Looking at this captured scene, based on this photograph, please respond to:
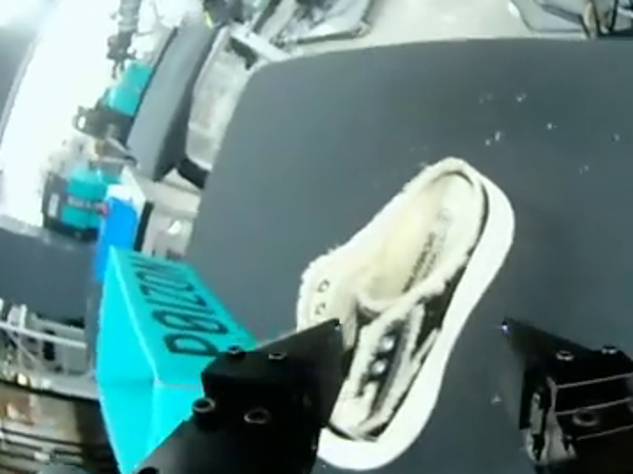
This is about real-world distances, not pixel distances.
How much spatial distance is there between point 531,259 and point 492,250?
2.9 centimetres

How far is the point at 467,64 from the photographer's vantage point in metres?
0.297

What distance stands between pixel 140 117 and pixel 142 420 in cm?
177.1

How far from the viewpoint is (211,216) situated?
64.2cm

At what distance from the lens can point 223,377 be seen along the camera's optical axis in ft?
0.266

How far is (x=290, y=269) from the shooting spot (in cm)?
42.9

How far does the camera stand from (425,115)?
32.4cm

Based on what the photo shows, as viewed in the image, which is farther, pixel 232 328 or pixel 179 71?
pixel 179 71

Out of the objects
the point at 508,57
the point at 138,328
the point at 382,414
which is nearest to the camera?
the point at 382,414

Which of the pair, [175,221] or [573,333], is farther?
[175,221]

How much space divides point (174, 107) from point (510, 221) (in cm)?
122.9

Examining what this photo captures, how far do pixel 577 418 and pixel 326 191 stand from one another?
1.193ft

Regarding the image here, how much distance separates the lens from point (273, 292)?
0.449 metres

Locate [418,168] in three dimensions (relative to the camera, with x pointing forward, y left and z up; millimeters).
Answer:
(318, -89, 60)

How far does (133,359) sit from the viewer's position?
0.655 m

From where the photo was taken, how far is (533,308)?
0.217m

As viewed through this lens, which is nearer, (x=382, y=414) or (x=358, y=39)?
(x=382, y=414)

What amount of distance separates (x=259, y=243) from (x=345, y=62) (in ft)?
0.852

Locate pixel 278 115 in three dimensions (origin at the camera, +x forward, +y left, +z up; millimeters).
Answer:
(541, 63, 177)

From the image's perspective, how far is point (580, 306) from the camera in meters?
0.192

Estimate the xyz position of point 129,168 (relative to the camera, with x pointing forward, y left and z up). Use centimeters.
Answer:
(175.4, 99.1, 30.8)

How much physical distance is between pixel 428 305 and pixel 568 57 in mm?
224

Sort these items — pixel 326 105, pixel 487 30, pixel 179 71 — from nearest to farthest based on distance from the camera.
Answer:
pixel 326 105 → pixel 487 30 → pixel 179 71
